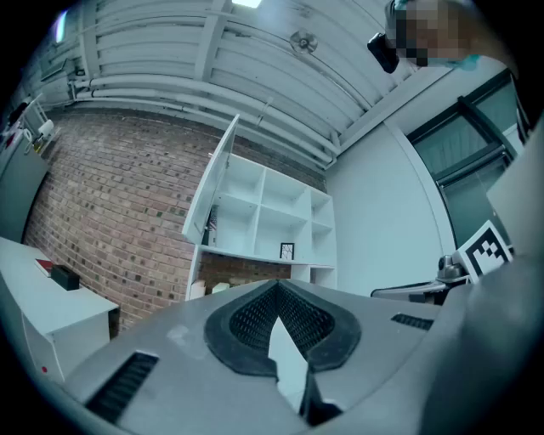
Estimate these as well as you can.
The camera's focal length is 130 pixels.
Pixel column 177, row 164 is at a depth of 88.8 cm.
The estimated depth of pixel column 312, row 194 from the camera is 113.4 cm.
Ranking pixel column 324, row 198 and pixel column 283, row 223 by depth, the farther comes out as pixel column 324, row 198.
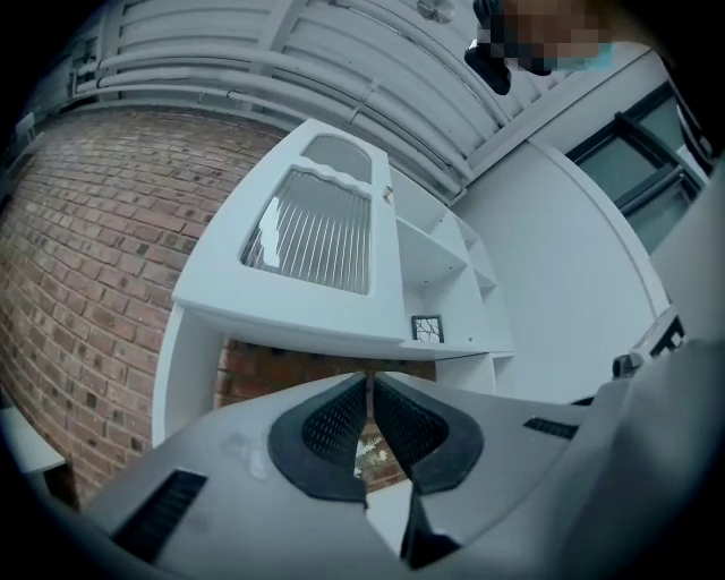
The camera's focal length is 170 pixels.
Pixel column 395, row 147 is at a depth of 93.9 cm.
The estimated depth of pixel column 276, row 178 from the camera is 23.8 cm.
Ranking pixel column 309, row 365 and pixel column 367, row 312 by depth, the farther comes out as pixel column 309, row 365.
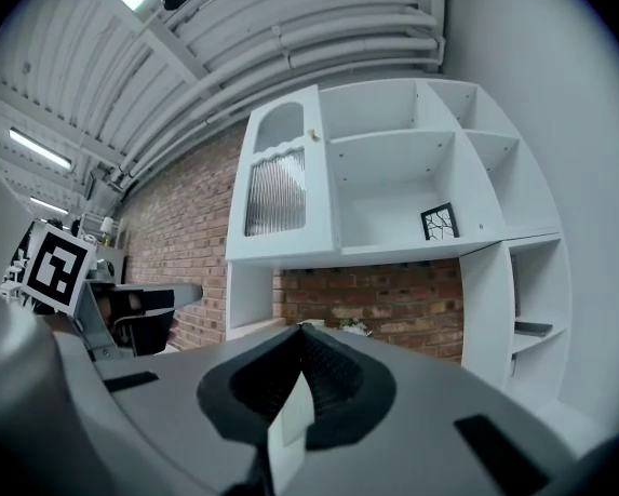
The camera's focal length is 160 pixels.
Pixel column 430, row 251 is at a depth of 32.7 cm.
The estimated depth of pixel column 408, row 120 from the camera is 55.6 cm.
Ranking pixel column 443, row 297 and pixel column 162, row 224 by depth, the farther comes out as pixel column 162, row 224.
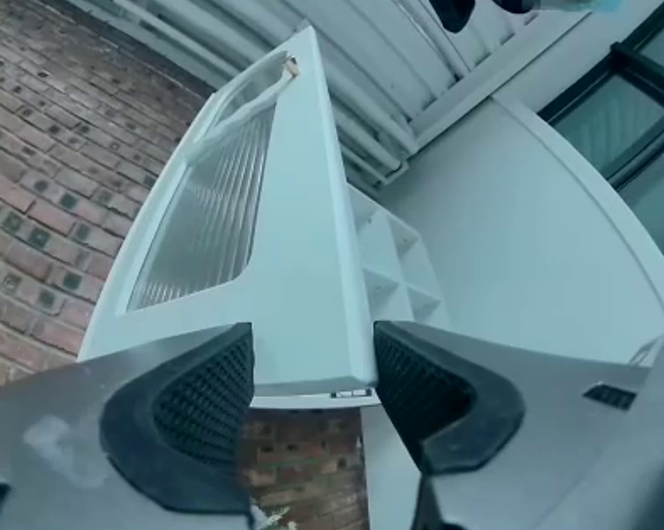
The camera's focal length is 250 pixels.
Pixel column 284, row 31 is at a depth of 78.4 cm.
The estimated depth of pixel column 478, row 27 from the camera is 105.9 cm.
Ranking pixel column 239, row 36 and pixel column 355, row 7 by depth, the farther comes out as pixel column 355, row 7.
